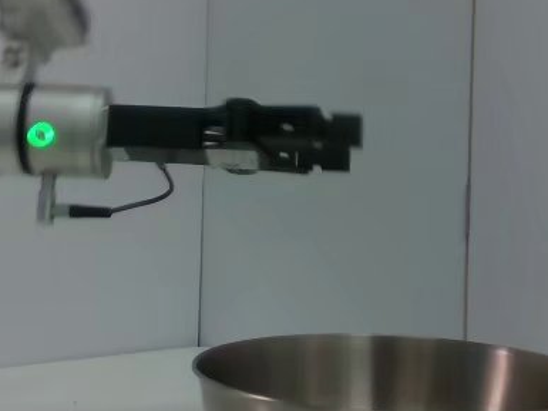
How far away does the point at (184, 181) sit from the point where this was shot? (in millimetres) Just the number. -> 1055
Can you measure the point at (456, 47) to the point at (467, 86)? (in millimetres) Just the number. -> 38
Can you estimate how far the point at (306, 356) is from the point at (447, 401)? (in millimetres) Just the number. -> 92
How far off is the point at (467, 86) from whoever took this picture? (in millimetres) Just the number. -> 790
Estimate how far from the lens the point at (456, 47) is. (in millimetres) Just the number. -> 798
